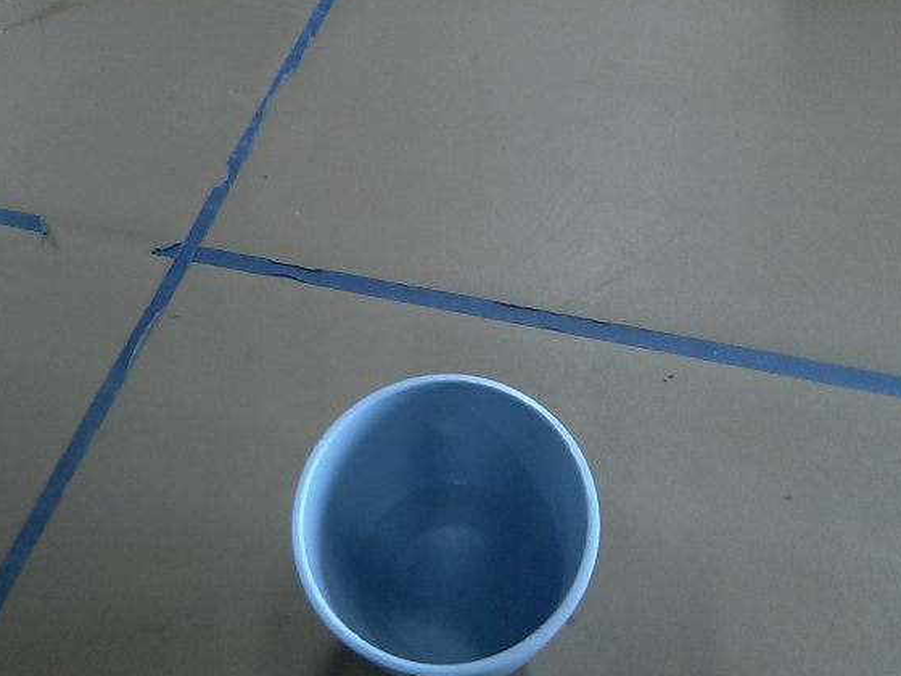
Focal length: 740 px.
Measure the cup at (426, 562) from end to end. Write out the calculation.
Actual size ≈ 7.8 cm
Opposite edges: (376, 664), (514, 389)
Size in the image = √((514 - 376)² + (664 - 389)²) = 308 px
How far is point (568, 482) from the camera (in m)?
0.206
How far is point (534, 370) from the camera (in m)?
0.326
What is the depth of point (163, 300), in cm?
36.4
